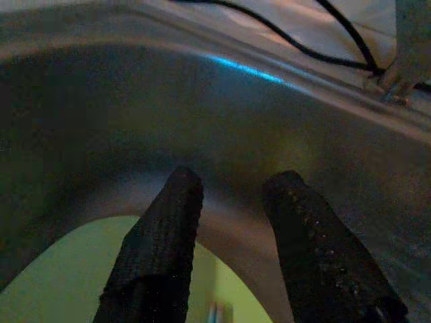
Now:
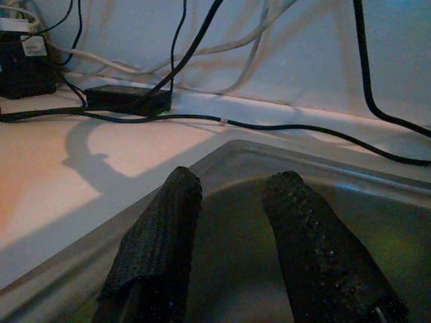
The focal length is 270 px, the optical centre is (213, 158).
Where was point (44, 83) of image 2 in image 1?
out of view
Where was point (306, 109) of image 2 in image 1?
out of view
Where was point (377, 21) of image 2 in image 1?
out of view
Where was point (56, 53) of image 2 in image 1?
out of view
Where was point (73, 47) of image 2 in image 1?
out of view
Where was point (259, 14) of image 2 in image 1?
out of view
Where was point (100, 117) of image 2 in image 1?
out of view
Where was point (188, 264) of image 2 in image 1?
on the gripper
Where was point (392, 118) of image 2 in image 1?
out of view
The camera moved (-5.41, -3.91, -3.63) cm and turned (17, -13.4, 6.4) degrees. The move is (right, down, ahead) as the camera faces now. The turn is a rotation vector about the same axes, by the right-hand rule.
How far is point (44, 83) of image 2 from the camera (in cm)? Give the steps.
Match in image 1: out of view, so can't triangulate
Depth by eye ≈ 51.0 cm
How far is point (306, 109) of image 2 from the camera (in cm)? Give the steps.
Match in image 1: out of view, so can't triangulate
Depth by eye ≈ 34.2 cm
